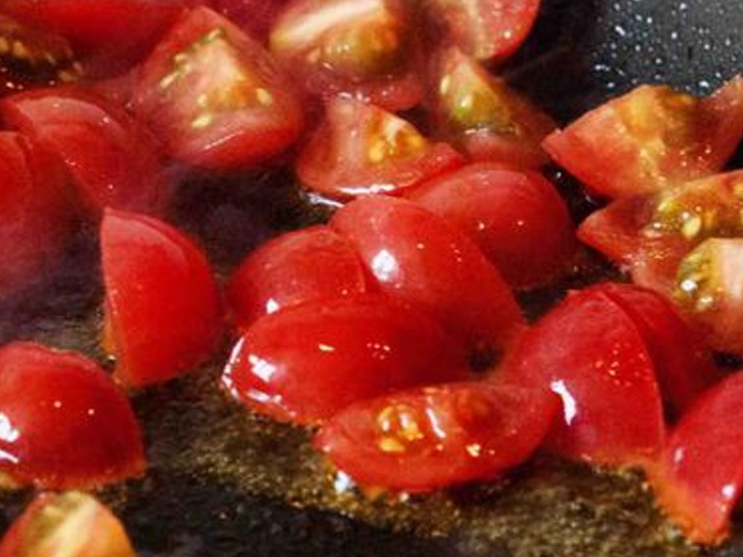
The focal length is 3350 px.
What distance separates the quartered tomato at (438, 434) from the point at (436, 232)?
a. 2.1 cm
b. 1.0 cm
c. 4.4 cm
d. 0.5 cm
c

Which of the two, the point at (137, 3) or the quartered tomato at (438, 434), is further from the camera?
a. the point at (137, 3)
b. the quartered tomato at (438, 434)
a

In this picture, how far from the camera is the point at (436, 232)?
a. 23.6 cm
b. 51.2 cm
b

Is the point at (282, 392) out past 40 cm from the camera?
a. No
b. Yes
b

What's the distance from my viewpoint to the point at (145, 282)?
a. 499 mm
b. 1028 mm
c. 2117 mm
a

